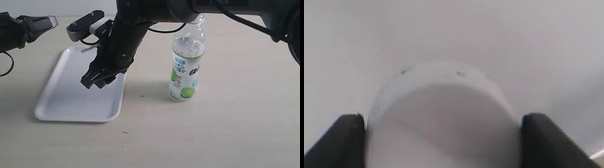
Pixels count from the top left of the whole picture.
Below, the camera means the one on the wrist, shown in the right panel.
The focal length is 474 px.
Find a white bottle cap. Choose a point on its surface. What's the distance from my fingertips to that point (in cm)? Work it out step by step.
Where the fingertips would meet: pixel (445, 151), depth ≈ 12.0 cm
White bottle cap: pixel (441, 157), depth ≈ 9.9 cm
Forward = object depth - fingertip depth = 9.9 - 12.0 = -2.1 cm
Right of the fingertips ≈ -0.1 cm
Down from the fingertips ≈ -0.4 cm
Total distance = √(forward² + right² + down²) = √((-2.1)² + (-0.1)² + (-0.4)²) = 2.1 cm
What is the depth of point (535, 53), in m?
0.186
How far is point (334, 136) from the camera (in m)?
0.103
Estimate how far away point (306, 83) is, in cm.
19.1
